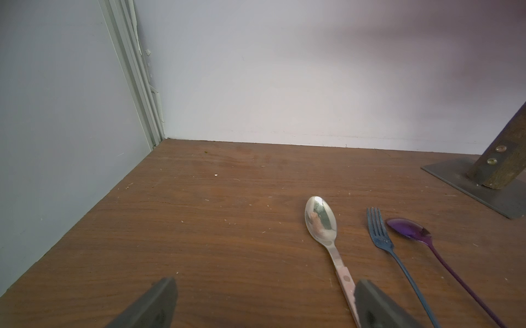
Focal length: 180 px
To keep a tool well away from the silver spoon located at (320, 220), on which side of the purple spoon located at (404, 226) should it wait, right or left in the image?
Right.

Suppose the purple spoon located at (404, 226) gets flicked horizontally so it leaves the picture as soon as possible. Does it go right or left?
Right.

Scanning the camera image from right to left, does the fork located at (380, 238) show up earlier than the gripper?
Yes.

